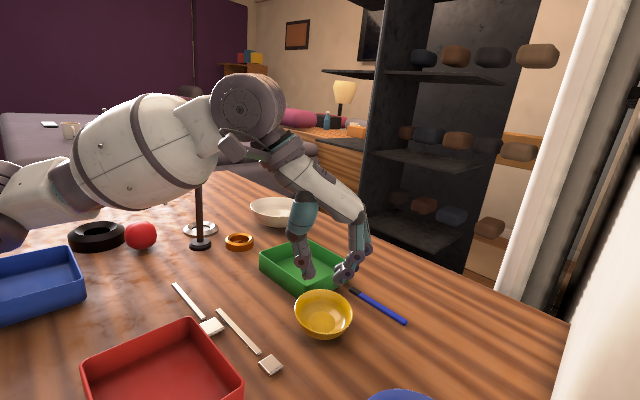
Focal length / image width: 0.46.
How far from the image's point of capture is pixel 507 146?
1334 millimetres

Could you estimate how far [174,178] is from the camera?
38.3 centimetres

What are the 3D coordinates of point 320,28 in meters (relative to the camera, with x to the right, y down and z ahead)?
(0.007, -2.426, 4.288)

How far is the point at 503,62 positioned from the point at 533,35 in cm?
188.0

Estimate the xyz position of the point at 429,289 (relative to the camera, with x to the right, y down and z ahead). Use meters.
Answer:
(0.243, 0.199, 0.673)

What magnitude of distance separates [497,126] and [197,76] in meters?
4.533

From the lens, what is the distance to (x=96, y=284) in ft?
1.903

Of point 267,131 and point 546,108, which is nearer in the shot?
point 267,131

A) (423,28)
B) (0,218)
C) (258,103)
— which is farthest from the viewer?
(423,28)

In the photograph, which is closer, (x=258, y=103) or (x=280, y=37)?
(x=258, y=103)

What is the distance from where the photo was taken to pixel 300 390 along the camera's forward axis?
41.3 cm

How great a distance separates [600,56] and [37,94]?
16.266ft

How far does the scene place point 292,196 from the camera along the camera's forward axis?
2.485 metres

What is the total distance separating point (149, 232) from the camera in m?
0.697

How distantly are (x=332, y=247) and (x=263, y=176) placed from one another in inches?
58.74

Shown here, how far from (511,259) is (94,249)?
3.132 feet

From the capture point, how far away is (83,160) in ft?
1.221

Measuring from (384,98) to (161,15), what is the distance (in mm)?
4196

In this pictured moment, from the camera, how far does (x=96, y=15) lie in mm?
3717

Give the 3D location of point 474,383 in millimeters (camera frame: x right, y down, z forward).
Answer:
(230, 273, 451)

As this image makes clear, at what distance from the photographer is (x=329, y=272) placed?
0.689 m

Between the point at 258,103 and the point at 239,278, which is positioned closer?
the point at 258,103

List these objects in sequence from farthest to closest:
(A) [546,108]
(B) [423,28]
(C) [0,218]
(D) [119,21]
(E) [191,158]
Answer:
(D) [119,21], (A) [546,108], (B) [423,28], (C) [0,218], (E) [191,158]
